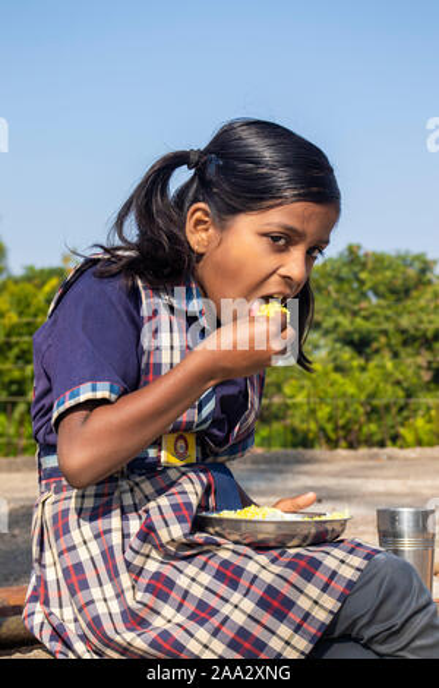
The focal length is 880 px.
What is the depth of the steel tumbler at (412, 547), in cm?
319.3
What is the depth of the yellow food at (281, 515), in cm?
216.2
